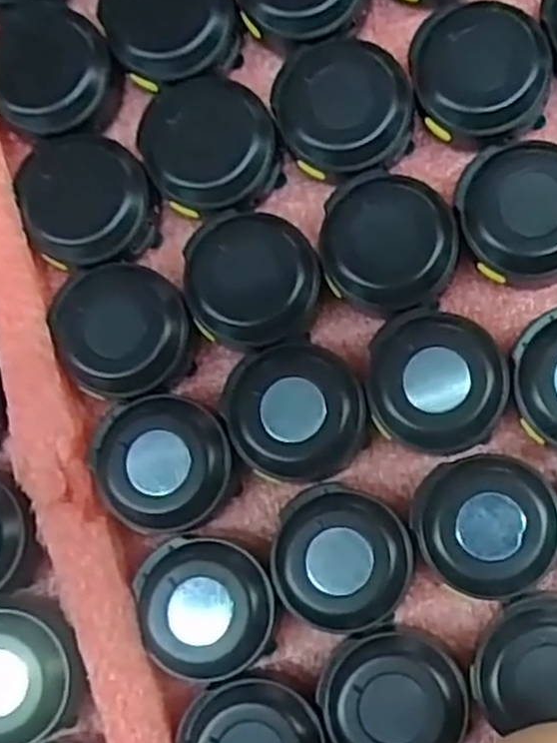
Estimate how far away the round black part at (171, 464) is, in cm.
17.3
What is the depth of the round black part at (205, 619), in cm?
17.0
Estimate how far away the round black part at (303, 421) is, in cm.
16.9
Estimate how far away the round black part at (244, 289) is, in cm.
17.2
